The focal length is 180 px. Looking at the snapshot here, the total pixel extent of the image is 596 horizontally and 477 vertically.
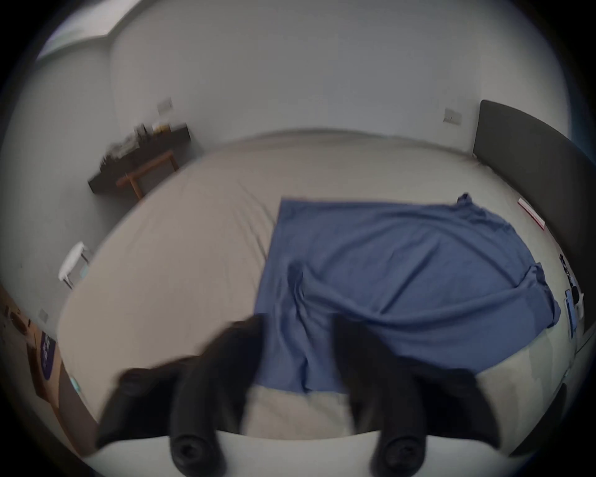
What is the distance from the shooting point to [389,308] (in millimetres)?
208

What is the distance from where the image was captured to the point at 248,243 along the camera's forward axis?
0.322m

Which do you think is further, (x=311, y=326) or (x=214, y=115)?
(x=214, y=115)

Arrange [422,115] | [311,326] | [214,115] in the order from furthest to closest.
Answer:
[214,115], [422,115], [311,326]

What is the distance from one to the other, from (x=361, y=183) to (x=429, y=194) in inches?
8.31

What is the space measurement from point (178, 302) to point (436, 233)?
1.665 feet

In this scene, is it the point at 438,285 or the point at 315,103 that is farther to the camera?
the point at 315,103

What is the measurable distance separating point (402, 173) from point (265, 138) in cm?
86.2

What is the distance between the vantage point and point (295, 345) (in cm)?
18.6

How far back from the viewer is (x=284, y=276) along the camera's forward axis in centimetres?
26.2

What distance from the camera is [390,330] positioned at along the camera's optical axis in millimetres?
185

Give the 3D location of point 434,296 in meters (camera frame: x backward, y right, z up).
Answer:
(-0.206, 0.207, -0.087)

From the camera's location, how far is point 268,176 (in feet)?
1.773

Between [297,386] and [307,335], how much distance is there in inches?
2.56

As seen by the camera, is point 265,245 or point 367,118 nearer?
point 265,245

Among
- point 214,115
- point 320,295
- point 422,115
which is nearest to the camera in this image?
point 320,295

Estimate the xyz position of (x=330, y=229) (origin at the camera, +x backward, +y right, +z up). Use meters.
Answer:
(-0.331, 0.061, 0.018)

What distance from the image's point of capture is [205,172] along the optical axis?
2.192 feet

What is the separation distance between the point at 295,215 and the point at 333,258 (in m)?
0.138

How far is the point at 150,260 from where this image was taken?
1.019 feet

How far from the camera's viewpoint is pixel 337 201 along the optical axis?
0.400 m

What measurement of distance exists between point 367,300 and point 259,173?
0.516m

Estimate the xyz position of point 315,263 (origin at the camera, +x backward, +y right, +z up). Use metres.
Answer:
(-0.276, 0.028, -0.038)
